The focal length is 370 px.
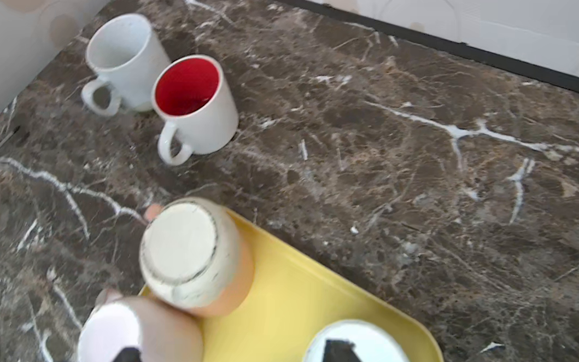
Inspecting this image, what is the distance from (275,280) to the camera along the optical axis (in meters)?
0.374

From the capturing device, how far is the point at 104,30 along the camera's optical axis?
442mm

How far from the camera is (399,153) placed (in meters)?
0.419

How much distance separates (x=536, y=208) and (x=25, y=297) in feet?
1.787

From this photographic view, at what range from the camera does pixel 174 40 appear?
1.794 ft

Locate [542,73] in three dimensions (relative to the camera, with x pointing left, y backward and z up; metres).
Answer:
(-0.277, -0.451, 0.116)

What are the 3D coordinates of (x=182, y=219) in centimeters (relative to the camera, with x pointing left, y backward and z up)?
(9.4, -31.0, -3.1)

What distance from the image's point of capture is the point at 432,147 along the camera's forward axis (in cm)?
41.8

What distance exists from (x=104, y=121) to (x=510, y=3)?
1.724 ft

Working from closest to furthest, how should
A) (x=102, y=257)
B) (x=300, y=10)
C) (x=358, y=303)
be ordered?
(x=358, y=303)
(x=102, y=257)
(x=300, y=10)

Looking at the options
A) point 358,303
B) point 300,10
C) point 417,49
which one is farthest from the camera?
point 300,10

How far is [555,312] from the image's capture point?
1.130 feet

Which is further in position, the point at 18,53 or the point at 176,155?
the point at 18,53

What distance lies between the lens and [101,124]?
1.625 ft

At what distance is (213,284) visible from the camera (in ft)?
0.980

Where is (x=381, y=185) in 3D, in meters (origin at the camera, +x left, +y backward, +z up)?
(-0.092, -0.408, -0.002)

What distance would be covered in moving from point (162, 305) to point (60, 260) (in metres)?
0.202

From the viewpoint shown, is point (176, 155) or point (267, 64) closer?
point (176, 155)

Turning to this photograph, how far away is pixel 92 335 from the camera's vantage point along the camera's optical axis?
0.269 meters

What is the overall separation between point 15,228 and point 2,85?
0.295 m

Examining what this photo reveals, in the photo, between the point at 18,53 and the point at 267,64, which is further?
the point at 18,53

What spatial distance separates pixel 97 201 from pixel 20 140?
7.62 inches
